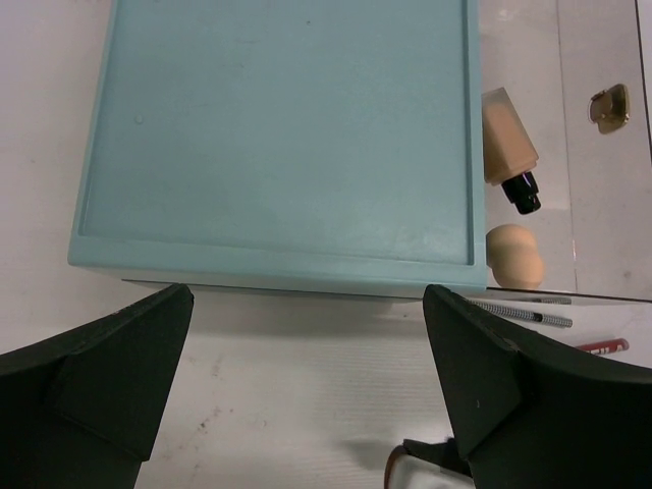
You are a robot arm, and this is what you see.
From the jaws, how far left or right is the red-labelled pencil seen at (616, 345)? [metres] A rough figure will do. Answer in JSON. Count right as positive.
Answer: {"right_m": 0.30}
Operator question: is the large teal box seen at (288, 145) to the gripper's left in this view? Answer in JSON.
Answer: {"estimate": true}
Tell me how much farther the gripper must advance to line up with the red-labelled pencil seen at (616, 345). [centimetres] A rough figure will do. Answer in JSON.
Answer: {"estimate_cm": 10}
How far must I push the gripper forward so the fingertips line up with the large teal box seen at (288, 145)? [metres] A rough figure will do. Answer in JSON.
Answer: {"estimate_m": 0.11}
